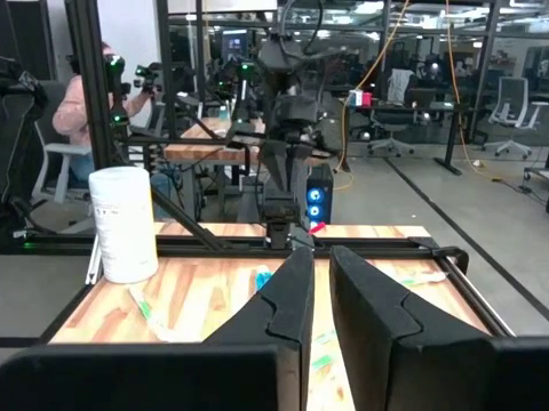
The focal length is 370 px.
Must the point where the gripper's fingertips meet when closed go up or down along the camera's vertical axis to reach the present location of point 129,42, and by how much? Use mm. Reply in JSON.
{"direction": "up", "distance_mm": 1589}

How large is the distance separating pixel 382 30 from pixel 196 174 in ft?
10.646

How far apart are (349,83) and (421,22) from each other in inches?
40.89

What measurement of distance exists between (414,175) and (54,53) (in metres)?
3.935

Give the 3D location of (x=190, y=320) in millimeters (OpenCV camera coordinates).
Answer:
(-143, 197, 646)

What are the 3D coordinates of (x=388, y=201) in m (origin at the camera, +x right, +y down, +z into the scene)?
(1.011, -0.036, 3.268)

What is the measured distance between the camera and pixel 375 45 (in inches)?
163.00

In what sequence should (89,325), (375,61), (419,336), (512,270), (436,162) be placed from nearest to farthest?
1. (419,336)
2. (89,325)
3. (512,270)
4. (375,61)
5. (436,162)

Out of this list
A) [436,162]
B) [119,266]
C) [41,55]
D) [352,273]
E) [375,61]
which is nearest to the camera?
[352,273]

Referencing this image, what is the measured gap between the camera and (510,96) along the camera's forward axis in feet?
14.599

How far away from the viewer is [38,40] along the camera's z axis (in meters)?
3.588

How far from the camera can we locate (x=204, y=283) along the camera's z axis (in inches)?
29.57

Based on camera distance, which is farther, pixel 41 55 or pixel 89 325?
pixel 41 55

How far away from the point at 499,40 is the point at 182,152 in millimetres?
4307

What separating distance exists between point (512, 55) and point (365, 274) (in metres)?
5.427

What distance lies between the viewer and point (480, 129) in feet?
15.477

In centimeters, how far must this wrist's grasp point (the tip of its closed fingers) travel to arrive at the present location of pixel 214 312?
59.6

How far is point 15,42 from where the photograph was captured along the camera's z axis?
3.271 m

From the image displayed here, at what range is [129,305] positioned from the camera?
68.3cm

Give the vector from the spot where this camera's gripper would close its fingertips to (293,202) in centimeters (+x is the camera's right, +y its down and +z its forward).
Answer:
(2.6, -2.4, 68.2)

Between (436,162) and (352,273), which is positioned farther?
(436,162)

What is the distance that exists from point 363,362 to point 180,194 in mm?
1972

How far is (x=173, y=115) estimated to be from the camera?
6.420 ft

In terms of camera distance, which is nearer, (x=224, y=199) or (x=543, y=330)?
(x=543, y=330)

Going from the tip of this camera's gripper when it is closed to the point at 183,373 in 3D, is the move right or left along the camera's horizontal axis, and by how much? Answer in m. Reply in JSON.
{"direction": "left", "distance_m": 0.024}

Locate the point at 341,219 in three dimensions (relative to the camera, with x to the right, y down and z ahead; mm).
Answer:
(523, 110, 2889)

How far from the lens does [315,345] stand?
1.933 feet
